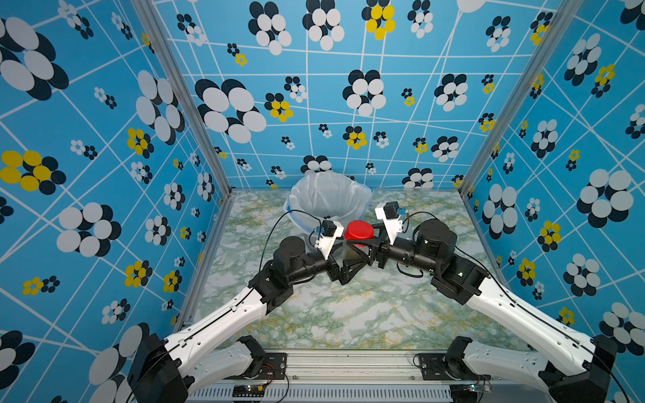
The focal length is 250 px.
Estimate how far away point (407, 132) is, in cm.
103.1
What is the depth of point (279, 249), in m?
0.538
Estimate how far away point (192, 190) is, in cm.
99.0
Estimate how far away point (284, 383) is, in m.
0.725
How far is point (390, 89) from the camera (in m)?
0.902
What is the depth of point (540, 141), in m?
0.819
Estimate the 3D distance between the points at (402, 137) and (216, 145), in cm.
80.8
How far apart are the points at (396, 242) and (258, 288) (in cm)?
32.3
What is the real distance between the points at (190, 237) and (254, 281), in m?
0.564
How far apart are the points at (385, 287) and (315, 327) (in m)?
0.287
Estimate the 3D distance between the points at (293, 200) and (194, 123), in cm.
51.5
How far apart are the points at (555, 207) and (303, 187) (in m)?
0.801
